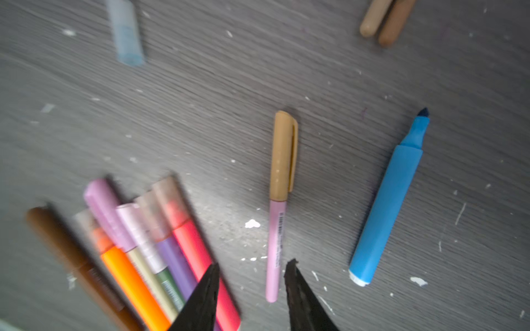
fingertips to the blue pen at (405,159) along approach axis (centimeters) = 4.8
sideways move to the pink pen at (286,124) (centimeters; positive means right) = 2.3
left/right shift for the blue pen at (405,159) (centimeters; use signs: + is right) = 10.1
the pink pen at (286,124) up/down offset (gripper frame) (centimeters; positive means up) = 5.5
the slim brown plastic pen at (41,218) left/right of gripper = left
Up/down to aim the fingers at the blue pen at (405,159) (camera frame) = up
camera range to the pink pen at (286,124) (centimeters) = 12.4
